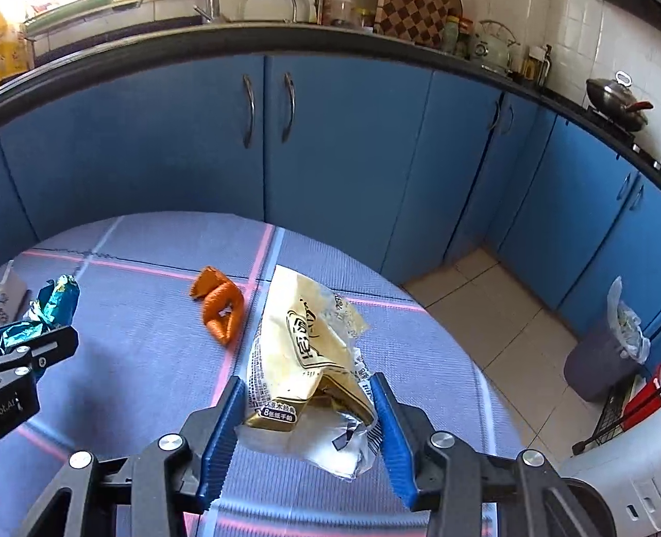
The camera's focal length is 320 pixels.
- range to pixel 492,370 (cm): 89.3
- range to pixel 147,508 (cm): 4.1
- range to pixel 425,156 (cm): 70.4
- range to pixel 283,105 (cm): 42.7
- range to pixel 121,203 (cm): 36.2
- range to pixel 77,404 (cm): 13.7
